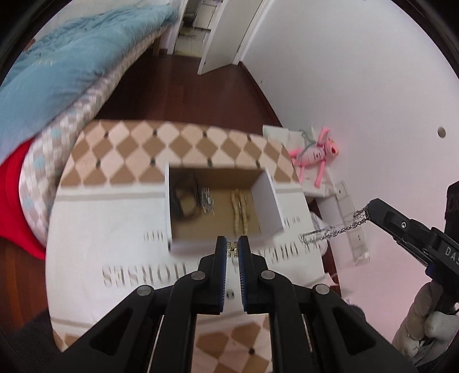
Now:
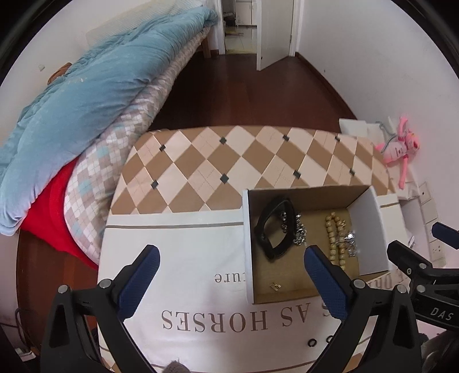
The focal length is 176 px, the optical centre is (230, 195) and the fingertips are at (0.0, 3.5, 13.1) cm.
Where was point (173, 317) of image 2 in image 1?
[112, 272]
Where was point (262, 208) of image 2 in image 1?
[176, 180]
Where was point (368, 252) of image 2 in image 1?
[266, 222]
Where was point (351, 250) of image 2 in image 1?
[252, 220]
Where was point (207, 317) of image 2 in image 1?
[139, 269]
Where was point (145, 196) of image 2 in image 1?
[89, 172]
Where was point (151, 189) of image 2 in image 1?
[95, 167]
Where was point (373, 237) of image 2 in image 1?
[269, 210]
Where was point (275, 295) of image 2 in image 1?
[189, 246]
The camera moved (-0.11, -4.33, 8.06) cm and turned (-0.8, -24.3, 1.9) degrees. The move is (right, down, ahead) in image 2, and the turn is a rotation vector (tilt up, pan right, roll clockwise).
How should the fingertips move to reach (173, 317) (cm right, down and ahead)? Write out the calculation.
Same point in image 1: (112, 272)
Lens distortion: too large to triangulate
Depth by eye ≈ 18.7 cm
Right of the camera ≈ -7.7 cm
Down from the camera ≈ 16.6 cm
Offset = (right, down, depth) - fingertips = (-7.7, 16.6, 18.7) - (0.0, 3.5, 13.1) = (-7.7, 13.1, 5.6) cm
If I closed now, would that point be between the fingertips? no
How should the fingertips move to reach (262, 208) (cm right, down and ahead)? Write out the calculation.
Same point in image 1: (176, 180)
Lens distortion: small
Corrected for the turn = (176, 180) rotated by (0.8, 24.3, -1.9) degrees = (252, 179)
Parallax in y = 179 - 208 = -29 px
Pixels from centre = 179 - 195 = -16 px
Depth = (focal length * move down - pixels from centre * move ahead) / parallax = (176 * (-4.33) - (-16) * 8.06) / (-29) = (-762.08 - (-128.96)) / (-29) = -633.12 / (-29) = 21.8 cm
Right of the camera = (x - centre x) * depth / focal length = (262 - 230) * 21.8 / 176 = 4.0 cm
Down from the camera = (y - centre y) * depth / focal length = (208 - 195) * 21.8 / 176 = 1.6 cm
Offset = (right, down, depth) - fingertips = (4.0, 1.6, 21.8) - (0.0, 3.5, 13.1) = (4.0, -1.9, 8.7) cm
If I closed now, would that point be between the fingertips? no
